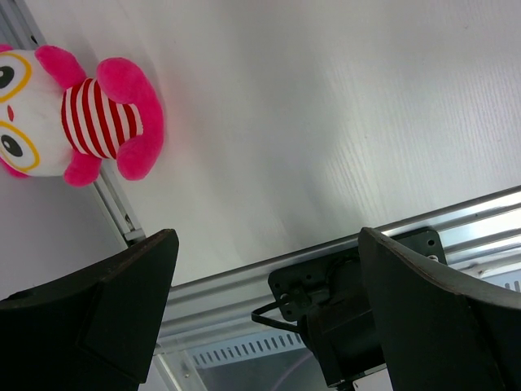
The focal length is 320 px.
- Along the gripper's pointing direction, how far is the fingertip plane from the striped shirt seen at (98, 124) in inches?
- around 6.4 inches
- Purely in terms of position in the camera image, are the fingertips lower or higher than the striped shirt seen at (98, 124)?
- lower
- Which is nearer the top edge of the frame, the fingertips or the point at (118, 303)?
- the fingertips
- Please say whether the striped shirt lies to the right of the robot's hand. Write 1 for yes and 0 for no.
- 0
